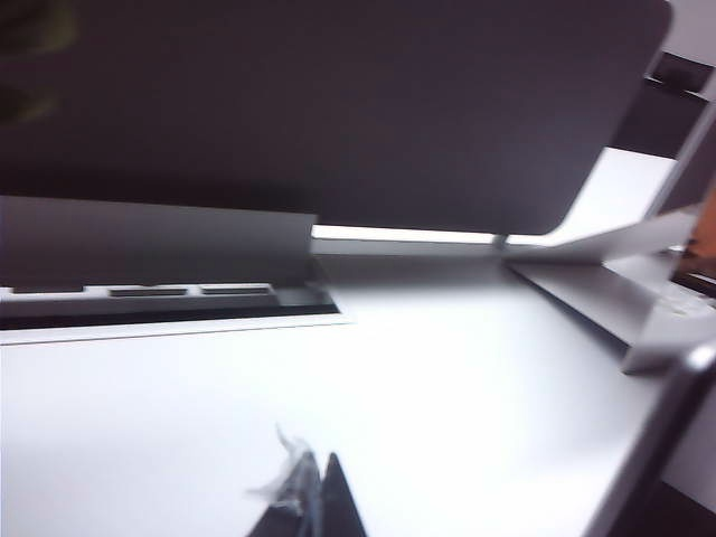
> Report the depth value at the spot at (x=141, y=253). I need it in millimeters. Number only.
455
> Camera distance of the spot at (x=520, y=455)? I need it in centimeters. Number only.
38.2
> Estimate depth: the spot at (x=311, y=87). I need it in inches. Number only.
19.0
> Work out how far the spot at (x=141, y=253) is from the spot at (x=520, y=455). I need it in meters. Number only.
0.359
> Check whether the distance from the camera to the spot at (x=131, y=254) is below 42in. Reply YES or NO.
YES
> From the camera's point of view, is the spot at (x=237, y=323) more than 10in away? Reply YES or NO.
YES
